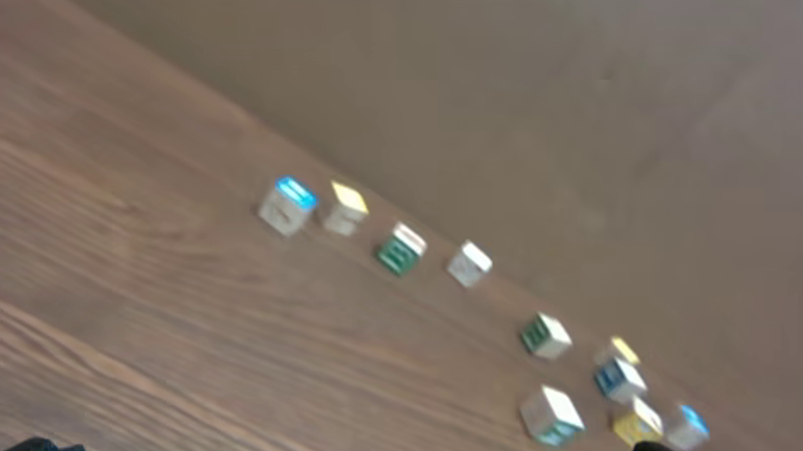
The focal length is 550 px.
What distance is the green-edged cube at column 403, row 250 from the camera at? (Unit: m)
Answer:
0.489 m
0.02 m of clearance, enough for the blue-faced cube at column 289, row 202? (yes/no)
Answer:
no
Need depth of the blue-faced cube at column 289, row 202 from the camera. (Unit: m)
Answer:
0.430 m
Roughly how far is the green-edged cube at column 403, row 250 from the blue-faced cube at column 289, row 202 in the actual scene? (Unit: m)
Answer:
0.118 m
